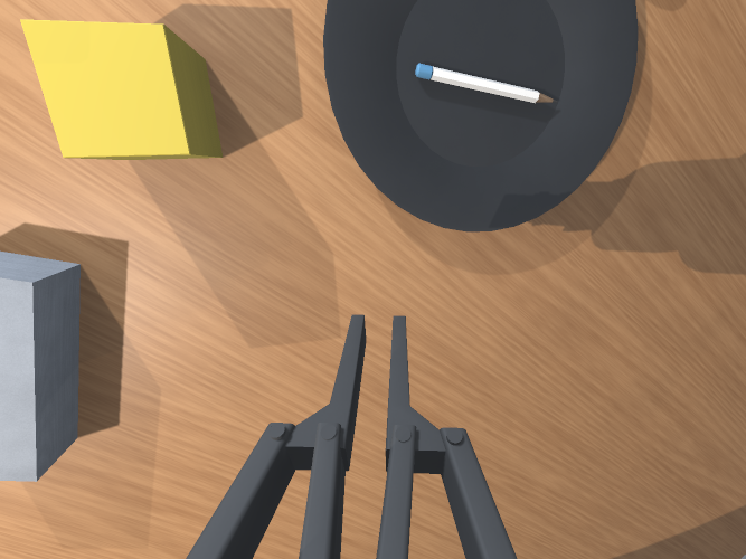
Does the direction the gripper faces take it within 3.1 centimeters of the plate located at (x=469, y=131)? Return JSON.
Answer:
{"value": false}
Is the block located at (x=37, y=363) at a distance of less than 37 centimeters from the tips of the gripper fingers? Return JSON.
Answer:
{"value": true}
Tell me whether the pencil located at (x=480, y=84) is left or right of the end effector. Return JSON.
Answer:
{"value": "right"}
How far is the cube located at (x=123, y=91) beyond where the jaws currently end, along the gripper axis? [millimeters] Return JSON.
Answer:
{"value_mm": 68}
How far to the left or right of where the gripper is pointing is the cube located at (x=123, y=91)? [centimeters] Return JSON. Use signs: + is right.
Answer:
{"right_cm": -11.3}
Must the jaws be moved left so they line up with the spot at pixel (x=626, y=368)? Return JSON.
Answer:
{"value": false}
